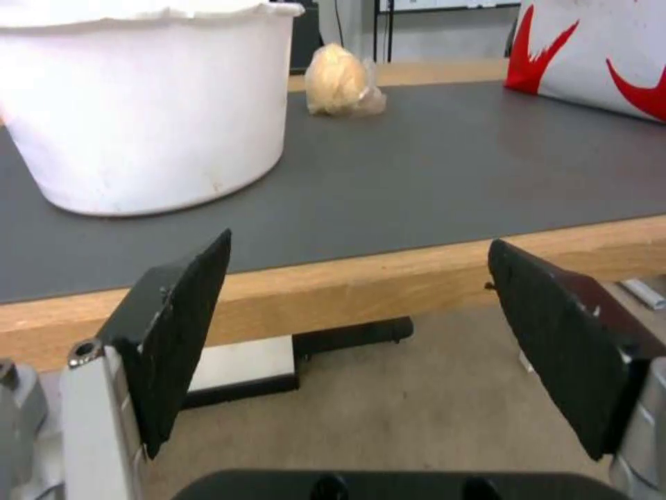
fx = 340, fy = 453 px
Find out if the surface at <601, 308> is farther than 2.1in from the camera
yes

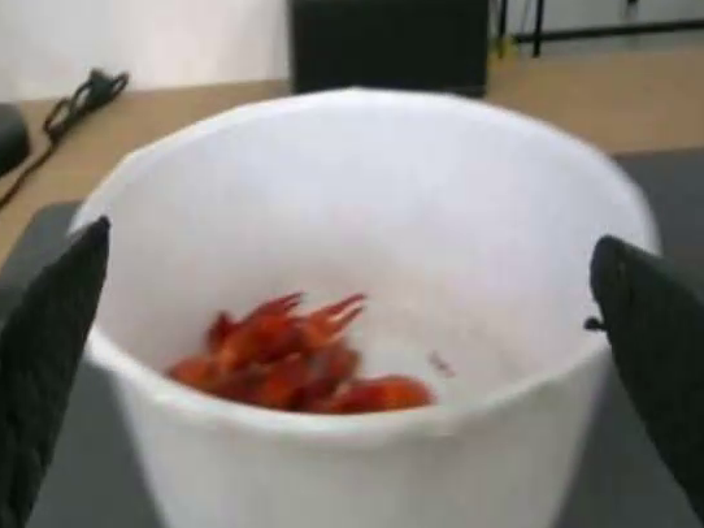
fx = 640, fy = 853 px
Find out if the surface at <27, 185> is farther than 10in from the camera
yes

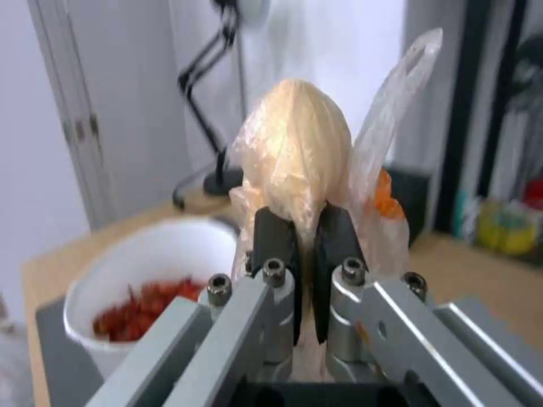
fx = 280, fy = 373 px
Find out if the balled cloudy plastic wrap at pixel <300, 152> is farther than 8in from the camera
no

